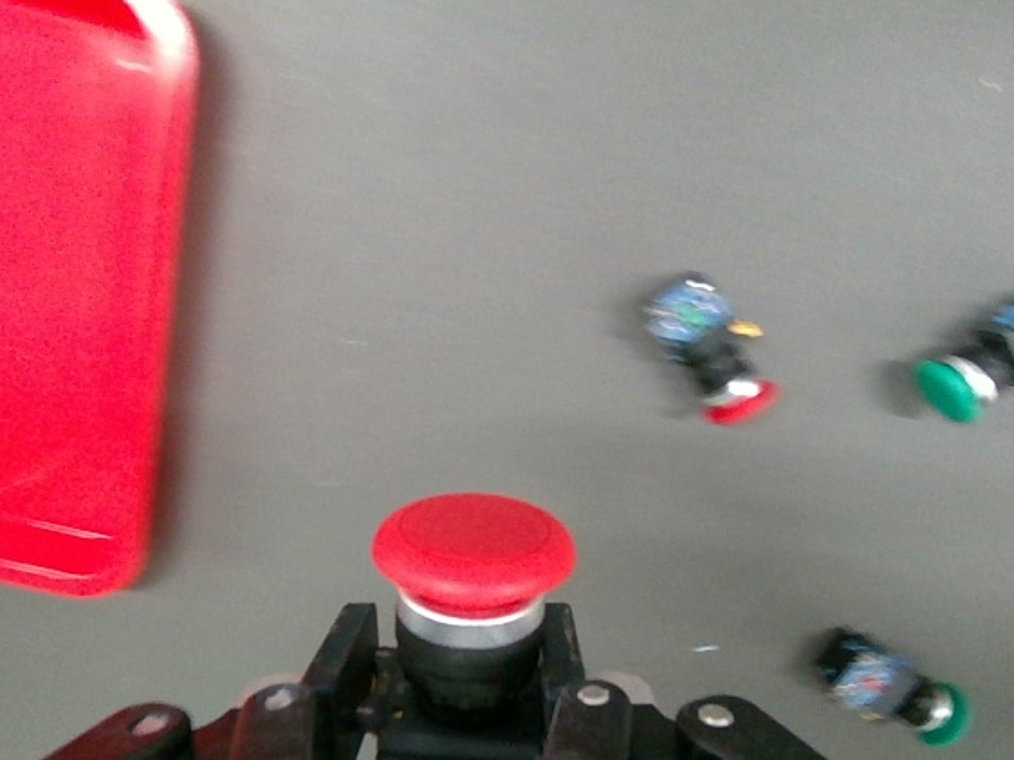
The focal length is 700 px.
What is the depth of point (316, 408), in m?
0.395
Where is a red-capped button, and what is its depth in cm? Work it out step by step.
Position in the image: (470, 555)
Endpoints: (374, 556), (574, 556)
Span in the image = 574 - 374 = 200 px
Physical span: about 3.9 cm
Depth = focal length * physical span / span in the image = 700 * 3.9 / 200 = 13.7 cm
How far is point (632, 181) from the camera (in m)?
0.358
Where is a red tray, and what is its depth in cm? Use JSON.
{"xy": [56, 74], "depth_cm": 34.8}
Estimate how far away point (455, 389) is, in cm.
39.0
